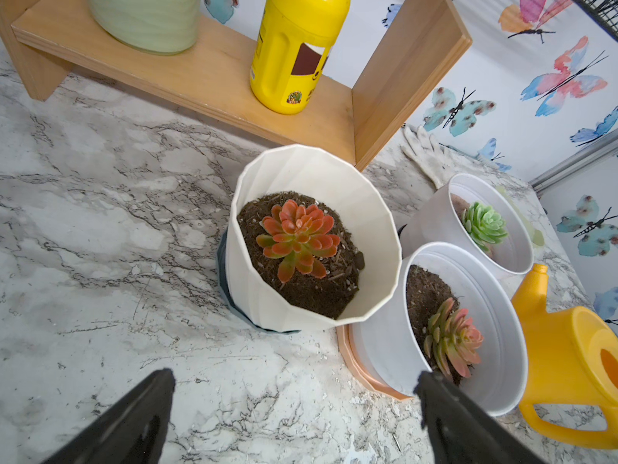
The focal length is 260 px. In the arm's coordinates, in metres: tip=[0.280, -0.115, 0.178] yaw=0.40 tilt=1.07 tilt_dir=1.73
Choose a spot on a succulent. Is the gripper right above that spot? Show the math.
Succulent: pixel (300, 226)
Spot straight below the gripper: (219, 398)
Error right in the picture ≈ 0.027 m
Error up in the picture ≈ 0.105 m
Picture right, in the arm's axes = (cos(yaw), sin(yaw)) = (cos(0.40), sin(0.40)) = (0.921, 0.389)
Picture up, in the arm's axes = (-sin(yaw), cos(yaw)) = (-0.389, 0.921)
Move = error right × picture right + error up × picture up = 0.027 × (0.921, 0.389) + 0.105 × (-0.389, 0.921) = (-0.016, 0.107) m
New position = tip + move = (0.280, -0.115) + (-0.016, 0.107) = (0.264, -0.008) m
Length of the move = √((-0.016)² + 0.107²) = 0.108 m
Lined up (within 0.02 m)? 0.108 ≥ 0.02, so no
